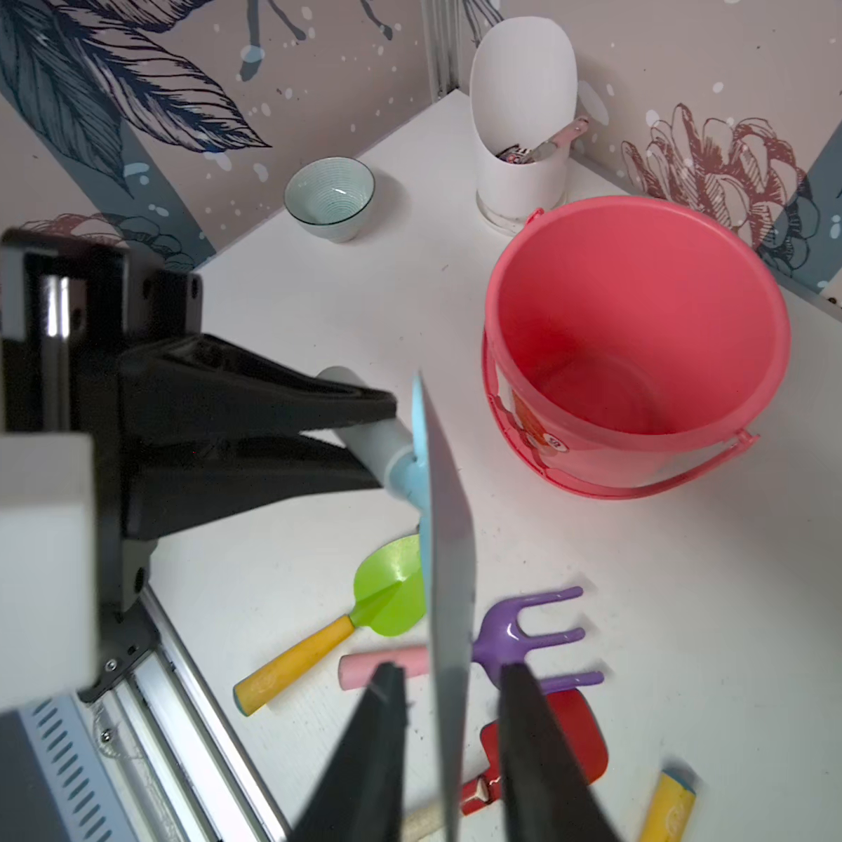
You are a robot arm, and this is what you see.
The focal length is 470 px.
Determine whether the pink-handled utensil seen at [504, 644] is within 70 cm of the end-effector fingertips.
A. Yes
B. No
A
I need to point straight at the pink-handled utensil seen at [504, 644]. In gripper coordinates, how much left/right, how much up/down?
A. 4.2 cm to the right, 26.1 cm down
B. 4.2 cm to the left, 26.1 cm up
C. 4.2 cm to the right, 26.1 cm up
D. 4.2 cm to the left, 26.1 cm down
A
